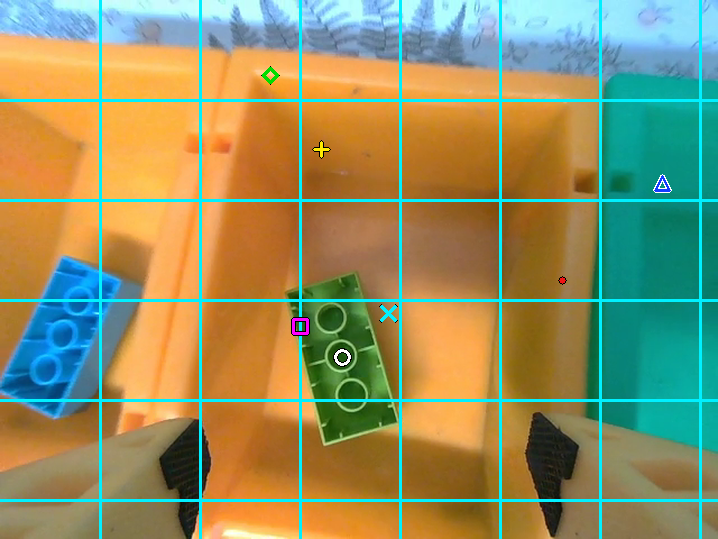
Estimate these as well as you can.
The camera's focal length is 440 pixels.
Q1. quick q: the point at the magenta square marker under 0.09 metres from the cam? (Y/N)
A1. N.

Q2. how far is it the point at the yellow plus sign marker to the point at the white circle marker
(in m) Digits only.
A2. 0.088

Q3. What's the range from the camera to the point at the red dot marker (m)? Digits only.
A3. 0.125

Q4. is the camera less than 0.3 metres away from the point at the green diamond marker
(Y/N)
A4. Y.

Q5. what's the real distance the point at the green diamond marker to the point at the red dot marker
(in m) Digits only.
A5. 0.111

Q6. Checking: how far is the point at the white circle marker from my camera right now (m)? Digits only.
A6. 0.178

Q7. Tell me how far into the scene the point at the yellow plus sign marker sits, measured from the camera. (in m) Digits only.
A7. 0.188

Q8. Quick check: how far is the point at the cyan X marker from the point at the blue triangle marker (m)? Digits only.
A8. 0.124

